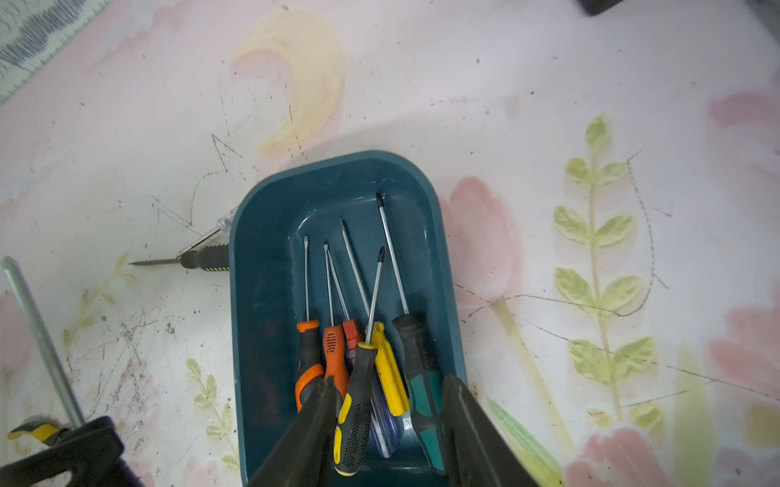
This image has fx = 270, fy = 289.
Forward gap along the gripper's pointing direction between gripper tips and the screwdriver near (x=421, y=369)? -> Looks like 7.9 centimetres.
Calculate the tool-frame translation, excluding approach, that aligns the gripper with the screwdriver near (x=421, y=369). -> Move 2.5 centimetres right and 8.4 centimetres down.
